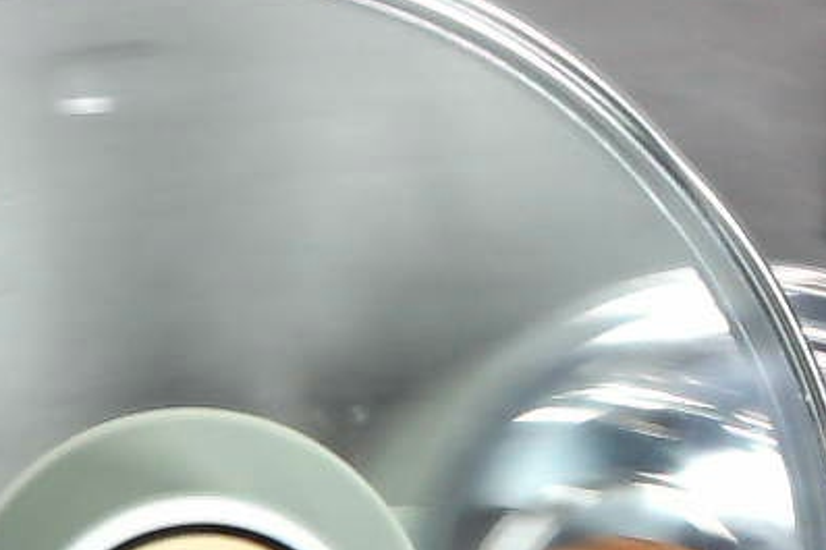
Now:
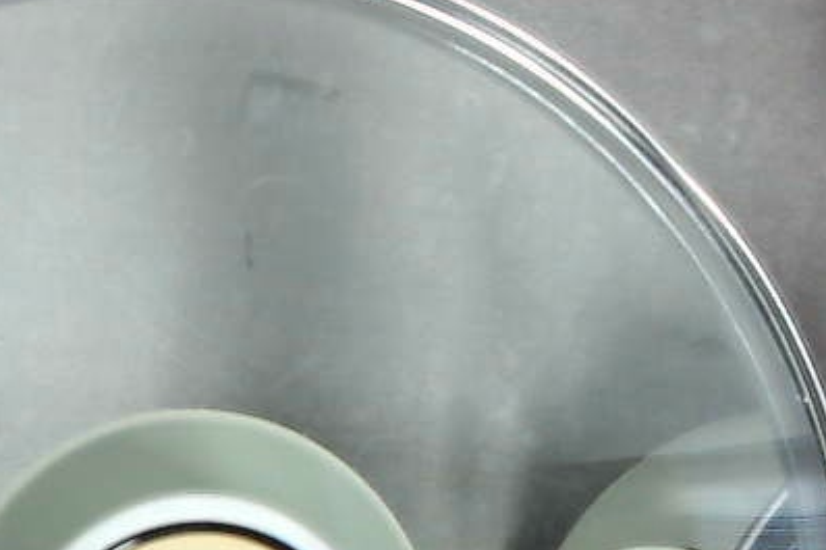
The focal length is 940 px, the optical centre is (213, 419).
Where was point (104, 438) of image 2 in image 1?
moved
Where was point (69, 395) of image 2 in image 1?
out of view
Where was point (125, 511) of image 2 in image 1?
moved
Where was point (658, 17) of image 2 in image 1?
out of view
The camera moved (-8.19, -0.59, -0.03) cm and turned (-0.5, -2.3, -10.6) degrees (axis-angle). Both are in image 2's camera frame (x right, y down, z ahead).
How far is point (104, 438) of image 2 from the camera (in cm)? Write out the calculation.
In image 1: it moved, so can't triangulate
Estimated depth ~ 13.3 cm
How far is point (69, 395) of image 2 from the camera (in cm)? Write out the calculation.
In image 1: out of view, so can't triangulate
Estimated depth ~ 40.6 cm
